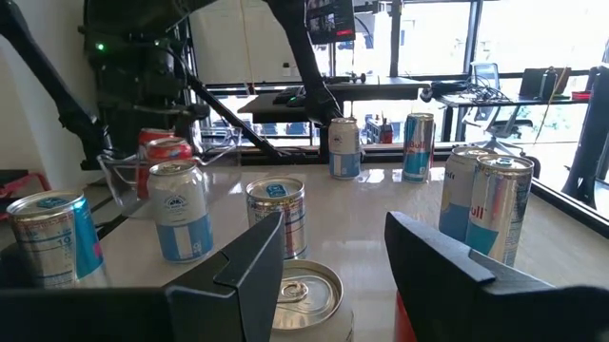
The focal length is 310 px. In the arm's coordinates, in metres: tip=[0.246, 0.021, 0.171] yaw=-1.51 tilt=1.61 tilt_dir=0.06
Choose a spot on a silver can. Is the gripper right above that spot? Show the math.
Silver can: pixel (305, 291)
Spot straight below the gripper: below the image
Error right in the image ≈ -0.014 m
Error up in the image ≈ 0.038 m
Image right, in the arm's axes = (cos(yaw), sin(yaw)) = (cos(-1.51), sin(-1.51)) = (0.061, -0.998)
Image up, in the arm's axes = (-sin(yaw), cos(yaw)) = (0.998, 0.061)
Move = error right * image right + error up * image up = -0.014 * (0.061, -0.998) + 0.038 * (0.998, 0.061) = (0.037, 0.016) m
Target = tip + move = (0.246, 0.021) + (0.037, 0.016) = (0.283, 0.037) m
Length of the move = sqrt(0.037^2 + 0.016^2) = 0.040 m
Lined up (within 0.02 m)? 0.040 >= 0.02, so no
